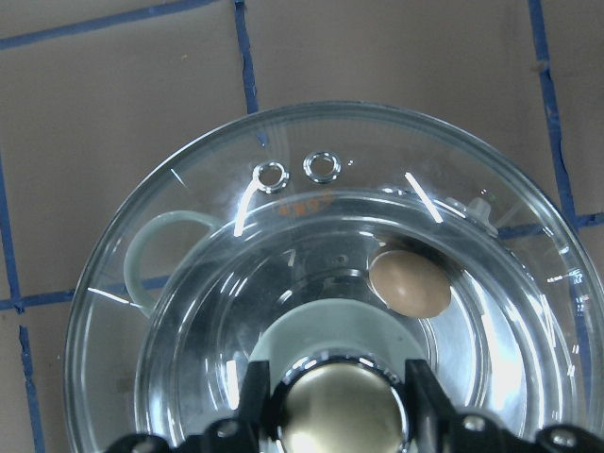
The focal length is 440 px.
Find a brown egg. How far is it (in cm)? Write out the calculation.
Pixel: (413, 287)
Opposite edges: (371, 265), (448, 303)
Size in the image = √((448 − 371)² + (303 − 265)²) = 86 px
Real size ≈ 4.9 cm
Distance from the camera = focal length × real size ÷ size in the image = 440 × 4.9 ÷ 86 = 25.1 cm
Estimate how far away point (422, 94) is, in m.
0.360
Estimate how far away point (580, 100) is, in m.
0.348
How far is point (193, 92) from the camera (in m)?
0.378
